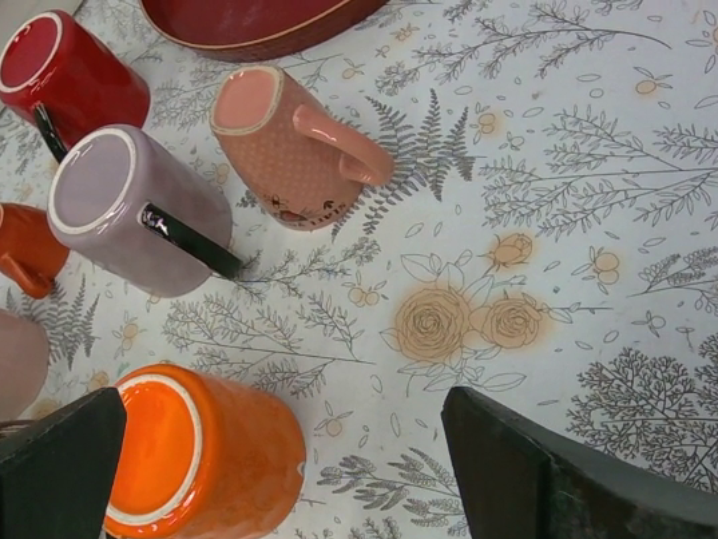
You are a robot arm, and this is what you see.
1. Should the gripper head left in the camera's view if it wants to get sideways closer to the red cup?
Yes.
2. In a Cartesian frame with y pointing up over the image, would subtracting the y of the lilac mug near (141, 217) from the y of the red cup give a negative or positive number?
Positive.
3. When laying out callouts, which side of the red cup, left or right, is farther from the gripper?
Left.
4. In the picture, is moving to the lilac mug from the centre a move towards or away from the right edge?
Away from.
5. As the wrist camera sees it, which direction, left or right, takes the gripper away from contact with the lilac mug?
Right.
